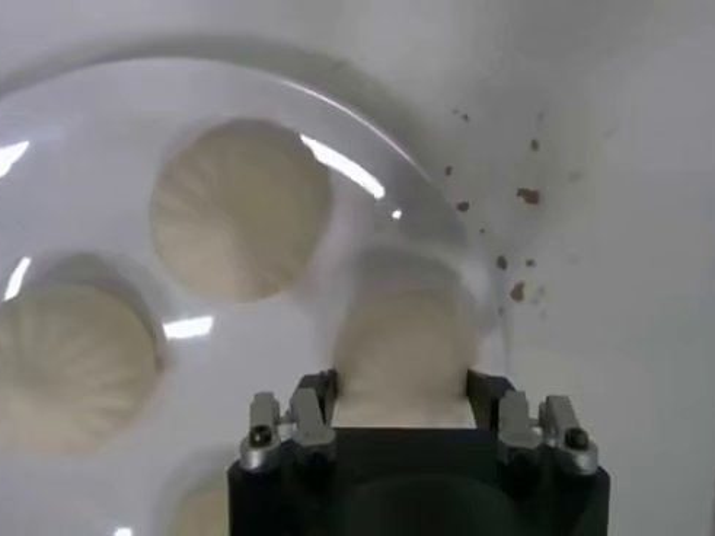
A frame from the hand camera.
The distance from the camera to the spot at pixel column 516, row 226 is 0.28 m.
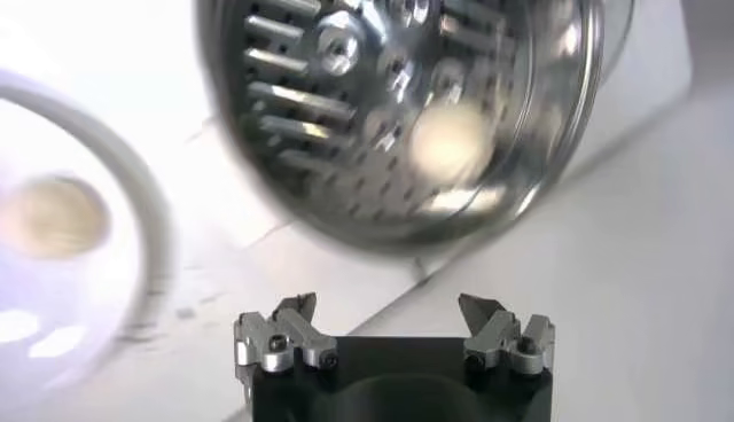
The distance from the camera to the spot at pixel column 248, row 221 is 0.45 m.
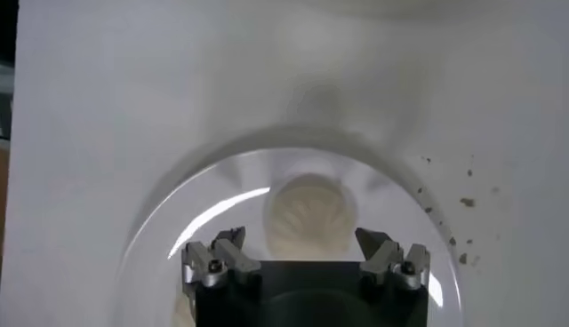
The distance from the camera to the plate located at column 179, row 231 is 0.26 m.
